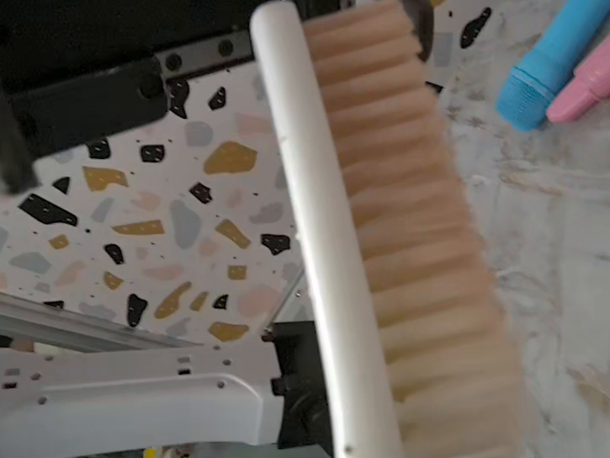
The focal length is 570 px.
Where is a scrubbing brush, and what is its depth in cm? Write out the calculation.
Pixel: (386, 223)
Edge pixels: (325, 383), (520, 362)
Apparent span = √((520 - 325)² + (383 - 362)²) = 196 px
True span ≈ 3.2 cm
Depth = focal length · true span / apparent span = 570 · 3.2 / 196 = 9.3 cm
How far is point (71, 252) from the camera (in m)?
0.670
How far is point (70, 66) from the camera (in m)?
0.168
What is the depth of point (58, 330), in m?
0.697
